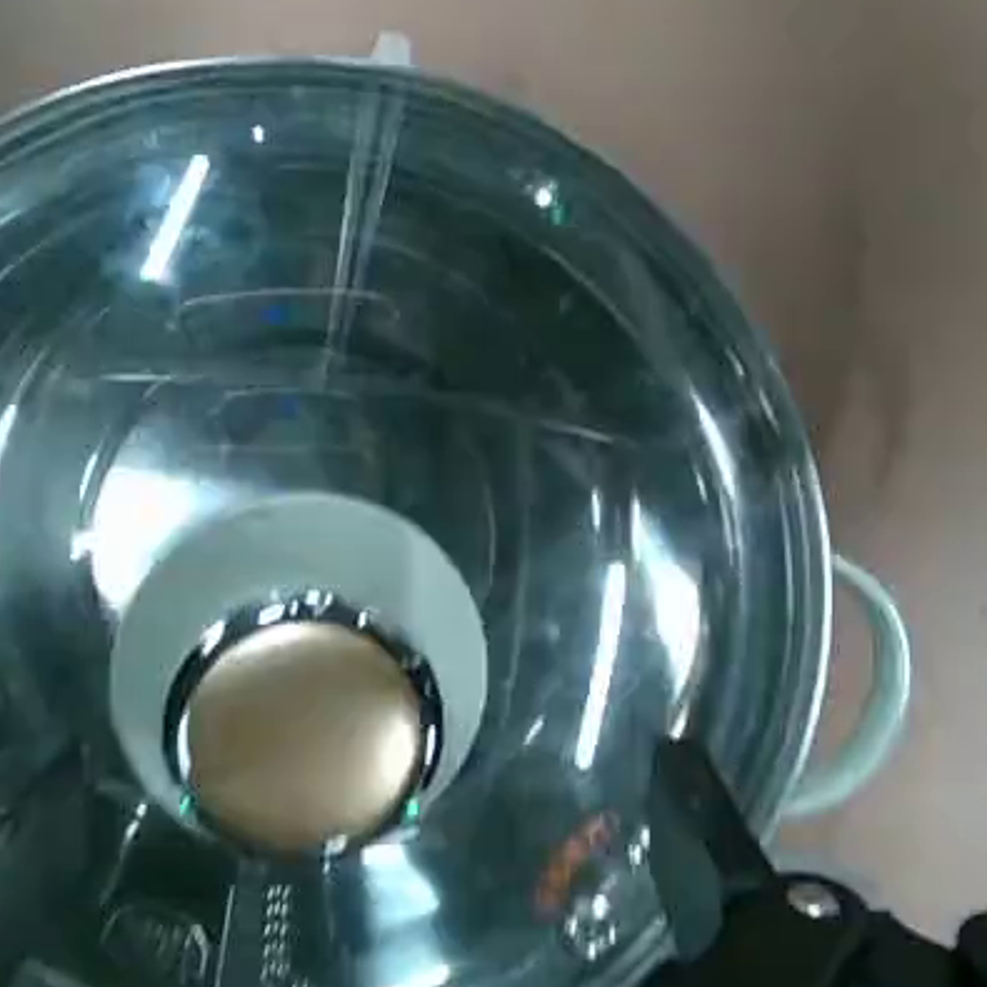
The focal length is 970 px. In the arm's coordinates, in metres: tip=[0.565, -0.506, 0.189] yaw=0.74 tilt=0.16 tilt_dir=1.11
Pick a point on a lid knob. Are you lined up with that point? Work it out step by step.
Lid knob: at (303, 720)
Going straight down, the gripper lands at: (372, 748)
Error right in the picture ≈ -0.011 m
Error up in the picture ≈ 0.004 m
Picture right, in the arm's axes = (cos(yaw), sin(yaw)) = (cos(0.74), sin(0.74)) = (0.738, 0.674)
Picture up, in the arm's axes = (-sin(yaw), cos(yaw)) = (-0.674, 0.738)
Move = error right × picture right + error up × picture up = -0.011 × (0.738, 0.674) + 0.004 × (-0.674, 0.738) = (-0.011, -0.004) m
New position = tip + move = (0.565, -0.506) + (-0.011, -0.004) = (0.554, -0.510) m
Distance to move = √((-0.011)² + (-0.004)²) = 0.012 m
Lined up (within 0.02 m)? 0.012 < 0.02, so yes
